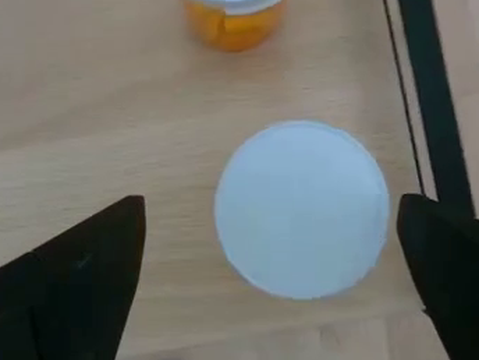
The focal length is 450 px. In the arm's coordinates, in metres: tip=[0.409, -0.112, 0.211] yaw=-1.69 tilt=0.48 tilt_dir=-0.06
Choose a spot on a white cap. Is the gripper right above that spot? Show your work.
White cap: at (301, 207)
Spot straight below the gripper: (269, 210)
Offset right in the image ≈ 0.008 m
Offset up in the image ≈ 0.001 m
Image right, in the arm's axes = (cos(yaw), sin(yaw)) = (cos(-1.69), sin(-1.69)) = (-0.119, -0.993)
Image up, in the arm's axes = (-sin(yaw), cos(yaw)) = (0.993, -0.119)
Move = offset right · image right + offset up · image up = 0.008 · (-0.119, -0.993) + 0.001 · (0.993, -0.119) = (0.000, -0.008) m
Goal = tip + move = (0.409, -0.112) + (0.000, -0.008) = (0.409, -0.120) m
Distance to move = √(0.000² + (-0.008)²) = 0.008 m
Lined up (within 0.02 m)? 0.008 < 0.02, so yes
